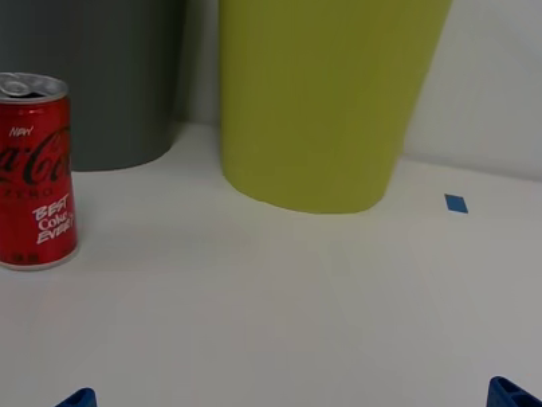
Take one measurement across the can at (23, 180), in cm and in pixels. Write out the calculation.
Physical size ≈ 11.0 cm
Edges: (17, 75), (29, 266)
Size in the image = √((29 - 17)² + (266 - 75)²) = 191 px
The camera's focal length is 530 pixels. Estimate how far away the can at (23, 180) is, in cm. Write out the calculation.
Distance = focal length · physical size / size in the image = 530 · 11.0 / 191 = 30.5 cm
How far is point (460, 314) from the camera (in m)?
0.34
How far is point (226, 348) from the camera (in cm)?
28.2
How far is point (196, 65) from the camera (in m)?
0.54
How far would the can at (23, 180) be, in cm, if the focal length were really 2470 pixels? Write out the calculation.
Distance = focal length · physical size / size in the image = 2470 · 11.0 / 191 = 142.3 cm
